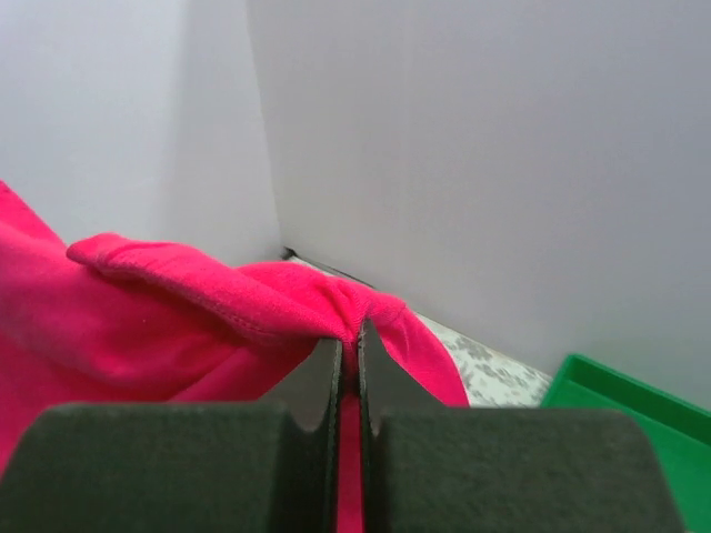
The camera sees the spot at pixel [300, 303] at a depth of 133 mm.
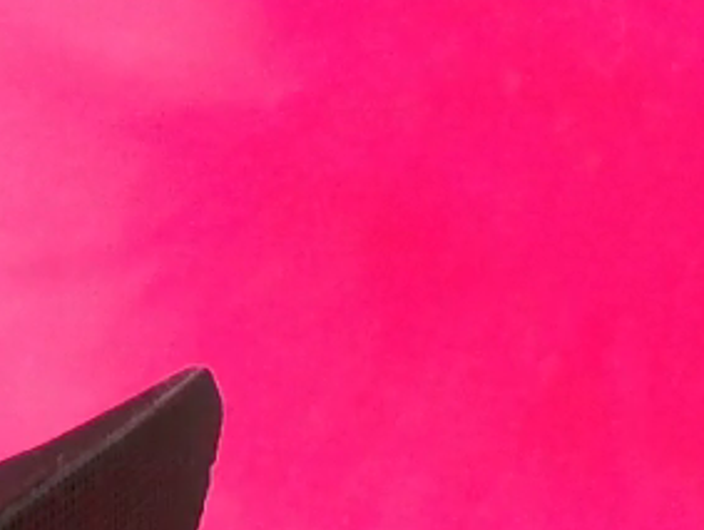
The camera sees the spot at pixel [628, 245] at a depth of 222 mm.
